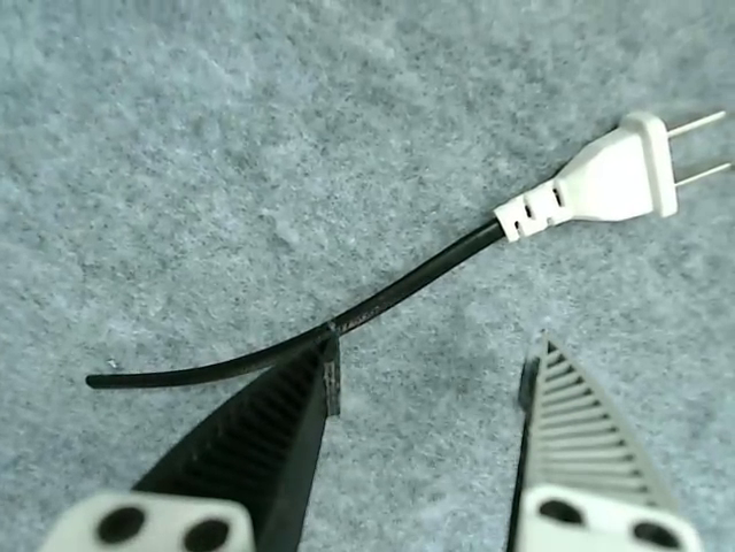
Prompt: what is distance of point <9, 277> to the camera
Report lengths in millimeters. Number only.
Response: 142

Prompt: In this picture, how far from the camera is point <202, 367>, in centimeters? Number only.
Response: 15.3

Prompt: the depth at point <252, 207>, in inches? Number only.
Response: 5.2

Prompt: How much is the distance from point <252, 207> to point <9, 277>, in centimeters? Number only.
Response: 7.1

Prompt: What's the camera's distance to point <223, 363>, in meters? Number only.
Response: 0.152

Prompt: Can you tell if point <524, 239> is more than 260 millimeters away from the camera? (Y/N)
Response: N

